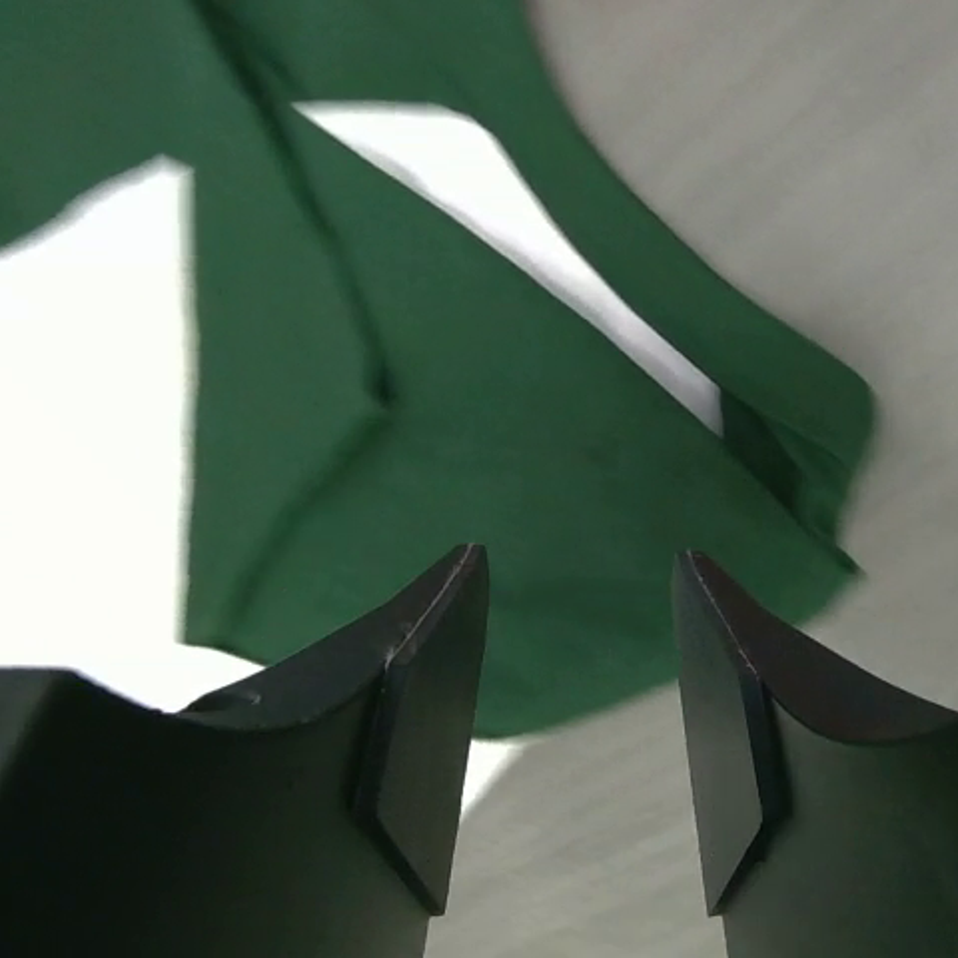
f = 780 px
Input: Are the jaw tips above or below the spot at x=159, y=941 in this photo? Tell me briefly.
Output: In the photo, the jaw tips are above the spot at x=159, y=941.
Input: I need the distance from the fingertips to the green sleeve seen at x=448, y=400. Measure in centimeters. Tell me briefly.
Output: About 13.3 cm straight-line.
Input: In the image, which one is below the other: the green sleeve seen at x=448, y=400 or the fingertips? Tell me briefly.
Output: In the image, the fingertips are below the green sleeve seen at x=448, y=400.
